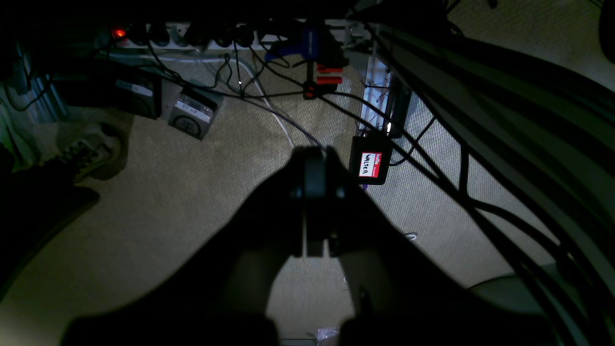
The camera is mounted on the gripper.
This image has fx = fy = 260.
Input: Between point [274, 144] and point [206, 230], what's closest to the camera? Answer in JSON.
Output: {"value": "point [274, 144]"}
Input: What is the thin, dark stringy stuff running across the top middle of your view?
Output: Those are black cables.
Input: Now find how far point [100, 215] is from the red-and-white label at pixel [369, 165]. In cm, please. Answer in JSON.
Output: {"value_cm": 91.1}
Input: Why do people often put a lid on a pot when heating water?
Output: A lid keeps the heat in, so the water boils faster.
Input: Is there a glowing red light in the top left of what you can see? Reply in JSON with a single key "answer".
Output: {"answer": "yes"}
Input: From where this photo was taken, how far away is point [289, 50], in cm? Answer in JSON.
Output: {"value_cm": 48.2}
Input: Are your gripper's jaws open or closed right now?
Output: My gripper looks closed.
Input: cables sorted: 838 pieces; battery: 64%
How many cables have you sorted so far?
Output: 838 pieces
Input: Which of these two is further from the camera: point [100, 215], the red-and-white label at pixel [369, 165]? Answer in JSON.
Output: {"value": "point [100, 215]"}
